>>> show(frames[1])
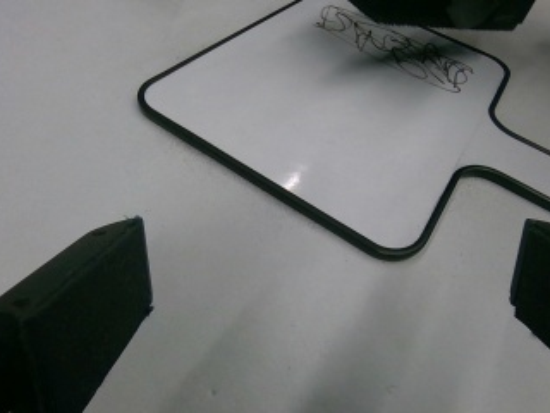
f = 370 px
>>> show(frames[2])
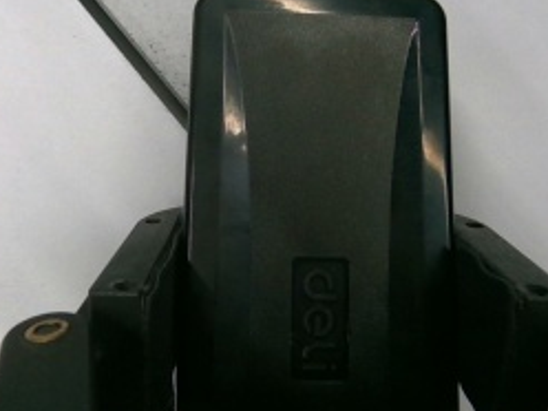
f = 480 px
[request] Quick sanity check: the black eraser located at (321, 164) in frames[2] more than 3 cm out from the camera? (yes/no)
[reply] Yes
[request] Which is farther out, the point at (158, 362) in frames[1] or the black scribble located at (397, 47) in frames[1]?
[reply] The black scribble located at (397, 47) in frames[1]
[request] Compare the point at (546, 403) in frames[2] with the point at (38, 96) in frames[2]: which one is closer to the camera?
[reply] The point at (546, 403) in frames[2]
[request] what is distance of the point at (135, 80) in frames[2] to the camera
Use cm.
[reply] 12 cm
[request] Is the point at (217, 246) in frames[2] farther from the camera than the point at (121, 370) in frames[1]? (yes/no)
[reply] No
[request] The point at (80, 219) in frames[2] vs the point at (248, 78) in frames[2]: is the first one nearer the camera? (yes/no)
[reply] No
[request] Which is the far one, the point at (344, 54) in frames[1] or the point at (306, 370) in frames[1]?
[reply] The point at (344, 54) in frames[1]
